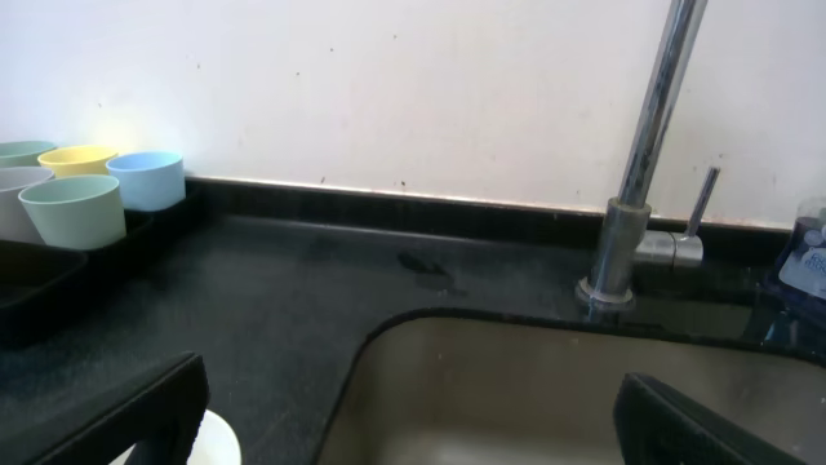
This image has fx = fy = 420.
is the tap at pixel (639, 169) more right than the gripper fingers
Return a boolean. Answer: true
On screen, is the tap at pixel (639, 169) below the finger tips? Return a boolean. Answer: false
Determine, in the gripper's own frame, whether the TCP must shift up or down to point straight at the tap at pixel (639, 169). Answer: down
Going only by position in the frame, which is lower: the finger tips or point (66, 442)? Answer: point (66, 442)
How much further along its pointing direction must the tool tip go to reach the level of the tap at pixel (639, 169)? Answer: 0.276 metres
